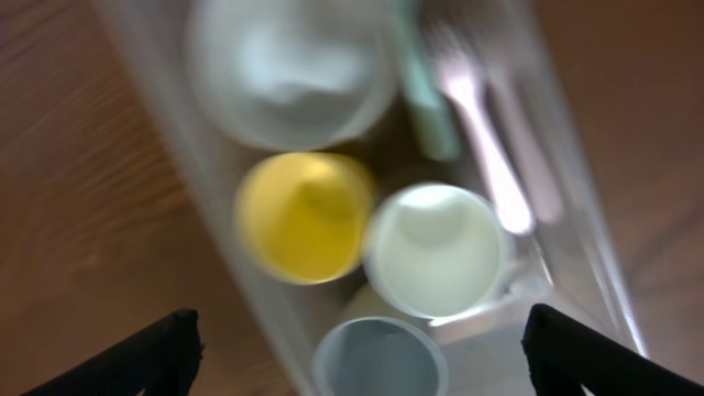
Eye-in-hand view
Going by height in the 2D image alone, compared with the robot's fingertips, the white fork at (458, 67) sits higher.
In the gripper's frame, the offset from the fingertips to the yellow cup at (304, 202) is 3.7 cm left, 4.9 cm down and 16.9 cm forward.
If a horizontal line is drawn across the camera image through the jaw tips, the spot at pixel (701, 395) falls below it.
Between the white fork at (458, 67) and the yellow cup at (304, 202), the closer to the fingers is the yellow cup.
